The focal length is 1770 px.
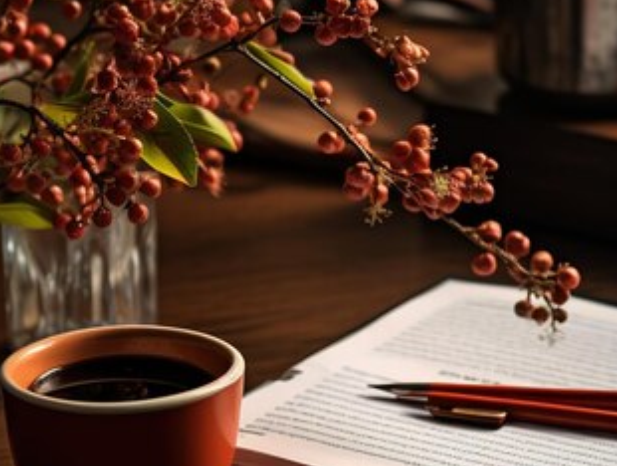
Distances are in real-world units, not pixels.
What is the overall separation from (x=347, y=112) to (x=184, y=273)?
314 millimetres

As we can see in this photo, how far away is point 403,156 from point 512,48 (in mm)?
529

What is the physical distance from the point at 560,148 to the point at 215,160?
0.34 metres

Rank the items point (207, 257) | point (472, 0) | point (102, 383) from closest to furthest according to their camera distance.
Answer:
point (102, 383), point (207, 257), point (472, 0)

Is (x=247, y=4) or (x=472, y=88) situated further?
(x=472, y=88)

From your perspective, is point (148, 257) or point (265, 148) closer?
point (148, 257)

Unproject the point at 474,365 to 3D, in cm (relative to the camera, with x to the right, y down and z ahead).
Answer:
(10, 8, 102)

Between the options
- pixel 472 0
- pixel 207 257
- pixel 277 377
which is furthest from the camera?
pixel 472 0

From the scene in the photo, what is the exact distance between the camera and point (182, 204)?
1.34 meters

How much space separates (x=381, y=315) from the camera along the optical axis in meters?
1.11

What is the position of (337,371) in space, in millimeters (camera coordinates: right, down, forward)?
(16, 79, 1005)

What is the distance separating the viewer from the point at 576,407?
0.94m

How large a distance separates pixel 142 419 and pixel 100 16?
0.90 feet

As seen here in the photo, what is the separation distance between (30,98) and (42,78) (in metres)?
0.03

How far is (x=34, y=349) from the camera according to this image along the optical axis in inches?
34.0

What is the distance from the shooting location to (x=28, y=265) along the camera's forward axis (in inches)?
42.8

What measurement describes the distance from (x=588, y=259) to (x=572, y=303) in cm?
12

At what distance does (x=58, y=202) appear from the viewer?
0.93 metres

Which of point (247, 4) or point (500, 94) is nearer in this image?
point (247, 4)

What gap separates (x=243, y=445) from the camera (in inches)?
35.6

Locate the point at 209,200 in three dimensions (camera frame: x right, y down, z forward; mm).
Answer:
(-75, -25, 1346)

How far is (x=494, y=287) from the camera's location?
44.9 inches

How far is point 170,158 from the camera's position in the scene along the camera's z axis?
867 millimetres
